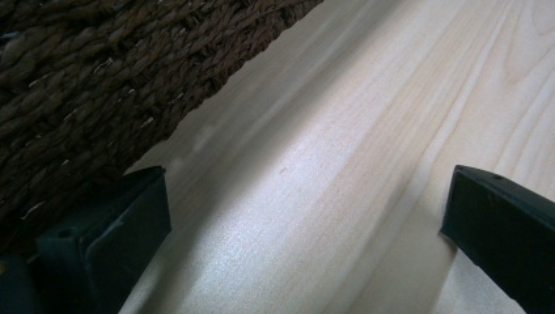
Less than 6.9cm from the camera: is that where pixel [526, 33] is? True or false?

False.

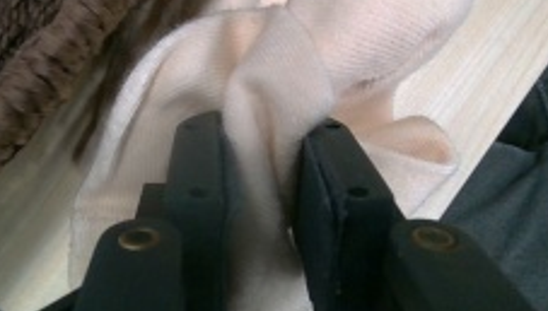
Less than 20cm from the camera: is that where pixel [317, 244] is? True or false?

True.

